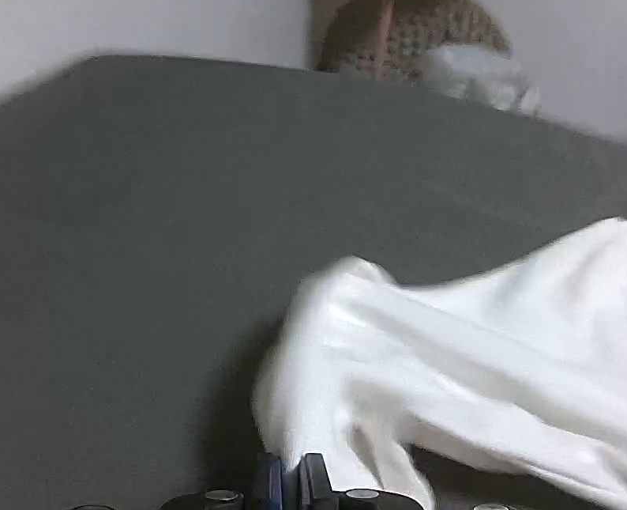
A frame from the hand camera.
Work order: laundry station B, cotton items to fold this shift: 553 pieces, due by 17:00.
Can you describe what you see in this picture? A gripper at the bottom edge is at a rumpled white cloth on a dark grey surface, with a brown woven basket and some crumpled whitish material in the blurry background against a pale wall.
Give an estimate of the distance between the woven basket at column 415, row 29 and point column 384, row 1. My estimate is 0.131 meters.
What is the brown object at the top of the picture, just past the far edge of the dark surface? It looks like a woven basket.
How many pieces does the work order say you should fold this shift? The work order says 553 pieces.
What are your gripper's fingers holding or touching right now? They appear to be gripping a piece of white cloth.
